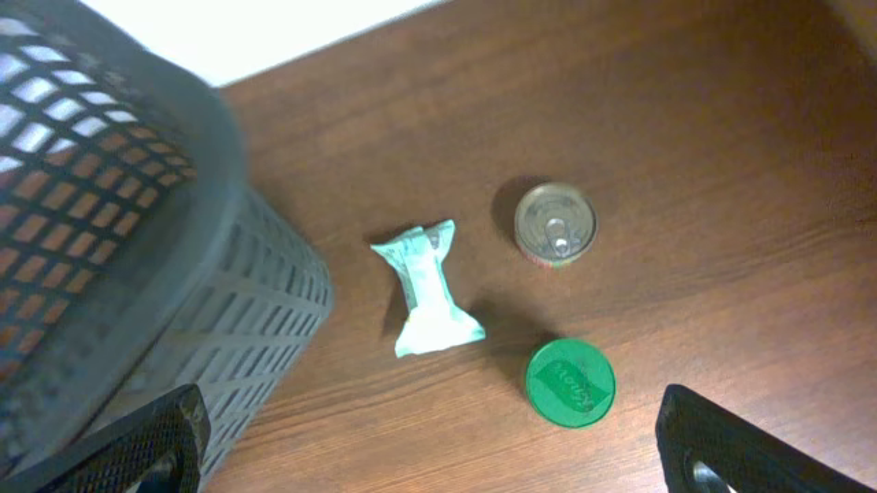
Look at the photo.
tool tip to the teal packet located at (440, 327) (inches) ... 12.2
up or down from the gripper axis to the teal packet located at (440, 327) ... down
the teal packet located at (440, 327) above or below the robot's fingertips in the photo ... above
